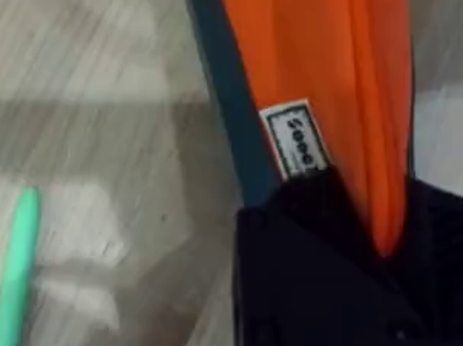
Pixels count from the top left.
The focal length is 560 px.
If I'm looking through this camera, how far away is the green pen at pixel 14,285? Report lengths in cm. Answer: 21.5 cm
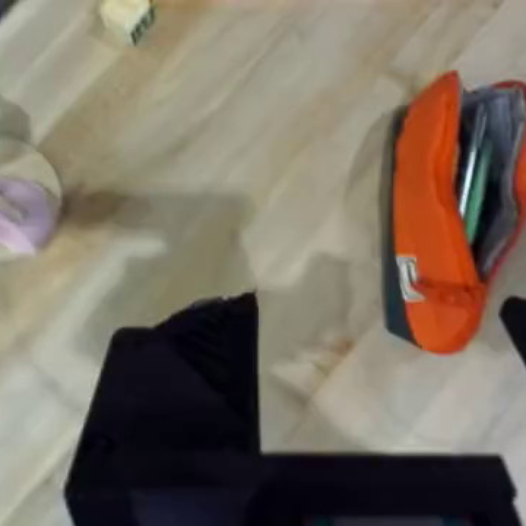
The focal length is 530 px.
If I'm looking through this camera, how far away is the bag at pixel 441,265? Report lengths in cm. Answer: 40.8 cm
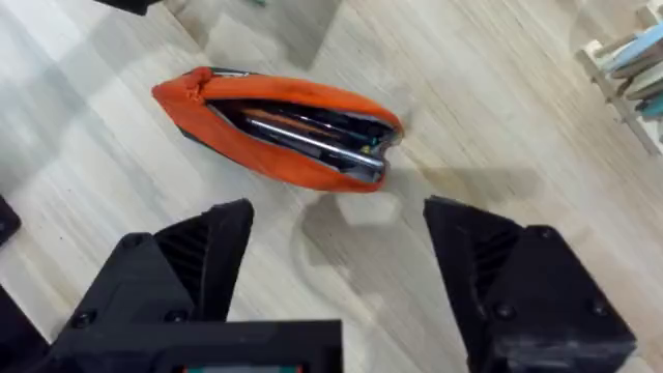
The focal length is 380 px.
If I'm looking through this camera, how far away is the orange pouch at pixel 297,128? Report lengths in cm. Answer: 36.2 cm
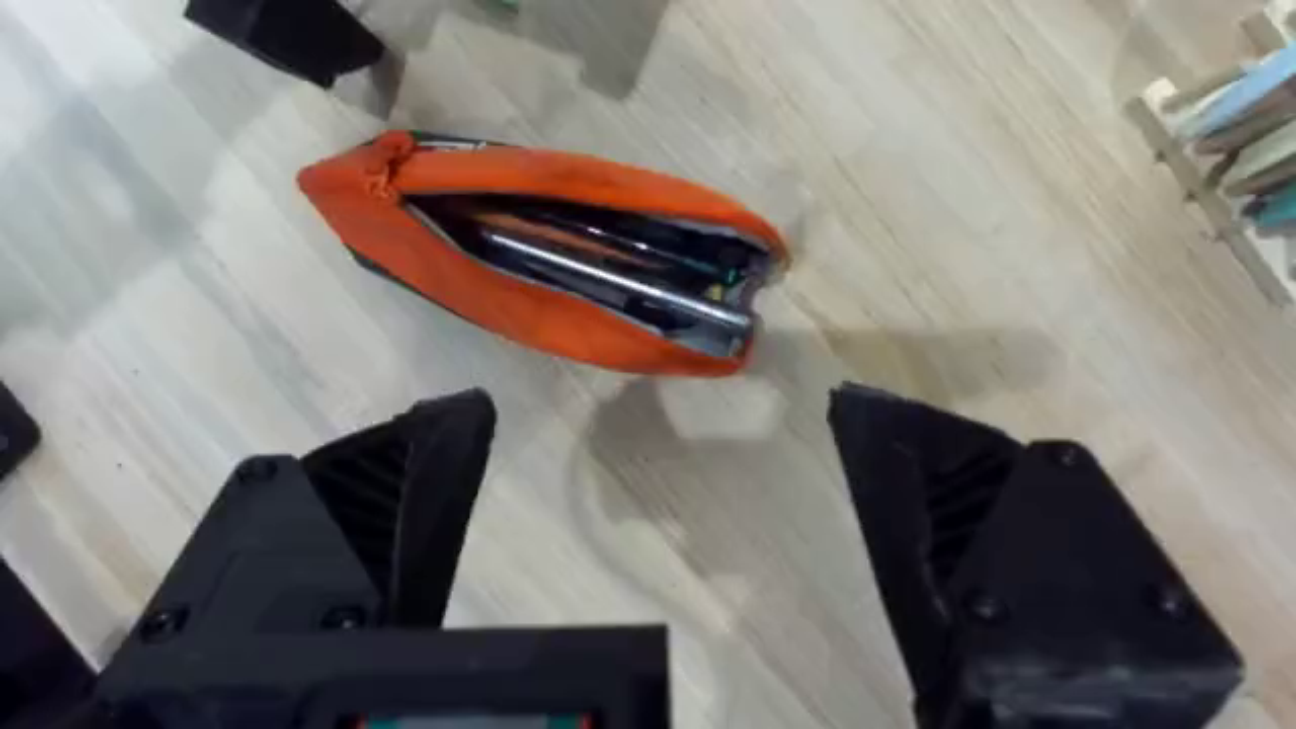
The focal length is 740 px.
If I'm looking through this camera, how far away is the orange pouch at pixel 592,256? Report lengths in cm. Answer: 36.2 cm
